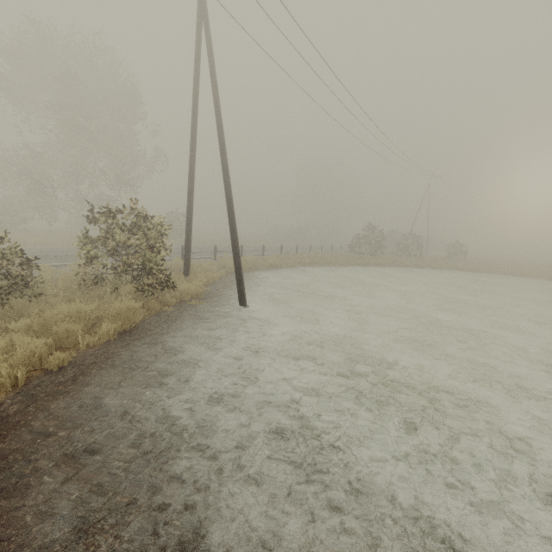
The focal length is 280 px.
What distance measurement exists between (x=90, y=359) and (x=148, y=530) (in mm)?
3773

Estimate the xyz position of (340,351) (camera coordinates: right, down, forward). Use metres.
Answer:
(1.62, 1.90, 6.95)

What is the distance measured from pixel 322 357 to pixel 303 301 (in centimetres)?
487

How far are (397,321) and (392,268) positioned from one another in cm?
1594

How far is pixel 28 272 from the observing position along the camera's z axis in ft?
24.1

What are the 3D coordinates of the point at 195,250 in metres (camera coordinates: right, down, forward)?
(-6.34, -2.00, 21.69)

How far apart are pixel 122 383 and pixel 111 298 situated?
4.35 m

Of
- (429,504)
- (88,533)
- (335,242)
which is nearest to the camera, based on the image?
(88,533)

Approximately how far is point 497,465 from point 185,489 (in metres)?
4.13

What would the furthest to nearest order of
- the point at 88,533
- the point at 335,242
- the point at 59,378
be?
1. the point at 335,242
2. the point at 59,378
3. the point at 88,533

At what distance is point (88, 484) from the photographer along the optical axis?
2951 mm

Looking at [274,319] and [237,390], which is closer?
[237,390]

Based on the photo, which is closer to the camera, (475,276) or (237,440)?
(237,440)

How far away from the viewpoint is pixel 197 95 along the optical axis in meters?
10.5

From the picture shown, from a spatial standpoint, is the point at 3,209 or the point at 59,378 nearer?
the point at 59,378

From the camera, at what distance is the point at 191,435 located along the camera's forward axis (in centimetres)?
378

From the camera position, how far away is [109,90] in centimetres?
2731

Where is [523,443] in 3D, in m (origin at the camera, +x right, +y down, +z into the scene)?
(3.85, 2.61, 4.29)

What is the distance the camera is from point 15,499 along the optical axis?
2.72m

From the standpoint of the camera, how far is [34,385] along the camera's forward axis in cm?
442

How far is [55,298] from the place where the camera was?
7676mm

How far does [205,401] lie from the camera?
4.51 m
